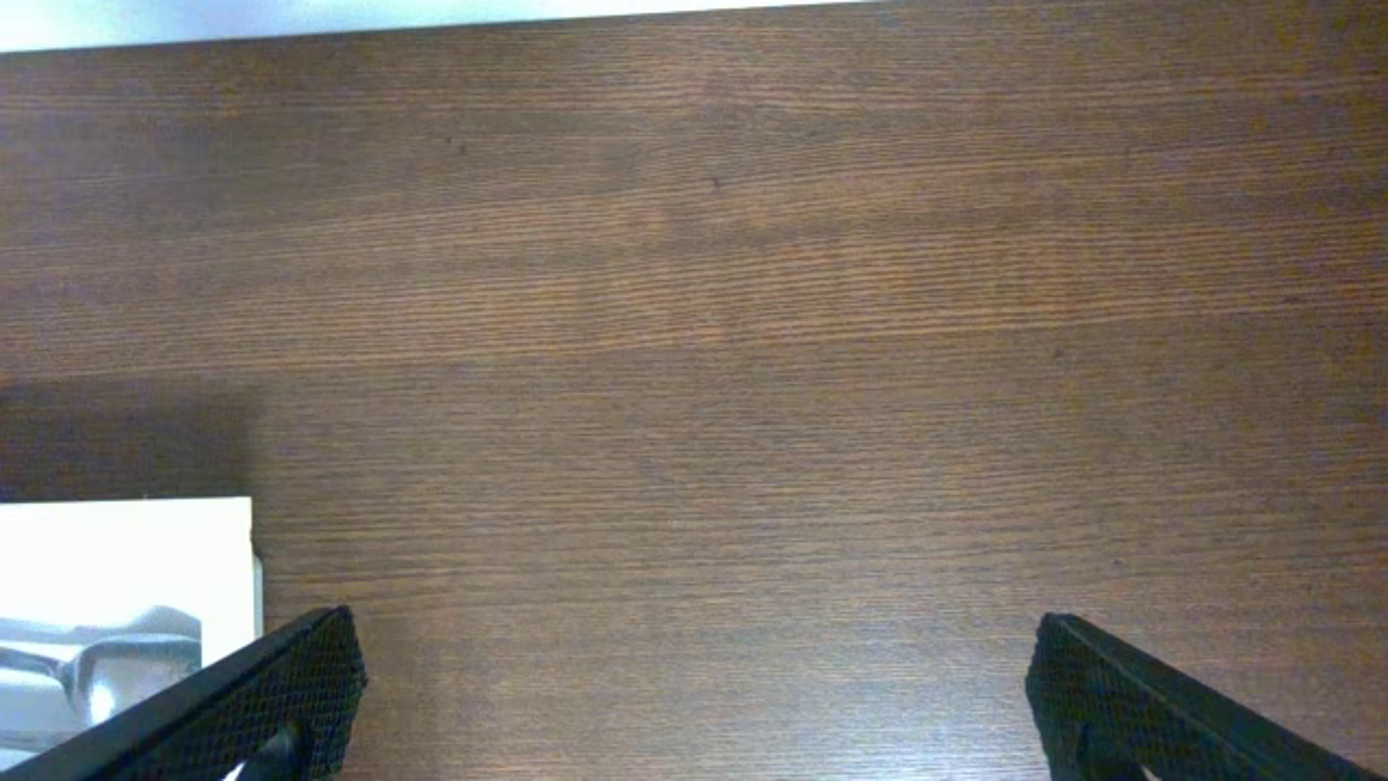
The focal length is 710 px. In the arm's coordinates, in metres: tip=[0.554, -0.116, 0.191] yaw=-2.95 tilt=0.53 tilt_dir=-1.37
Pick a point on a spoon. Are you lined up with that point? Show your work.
Spoon: at (126, 664)
Where the gripper would land: (691, 519)
Gap right in the picture ≈ -0.229 m
Gap up in the picture ≈ -0.061 m
Picture right, in the arm's axes = (cos(yaw), sin(yaw)) = (cos(-2.95), sin(-2.95)) = (-0.982, -0.190)
Picture up, in the arm's axes = (-sin(yaw), cos(yaw)) = (0.190, -0.982)
Move = gap right × picture right + gap up × picture up = -0.229 × (-0.982, -0.190) + (-0.061) × (0.190, -0.982) = (0.213, 0.103) m
Goal = tip + move = (0.554, -0.116) + (0.213, 0.103) = (0.767, -0.013) m
Distance to move = √(0.213² + 0.103²) = 0.237 m
Lined up (within 0.02 m)? 0.237 ≥ 0.02, so no
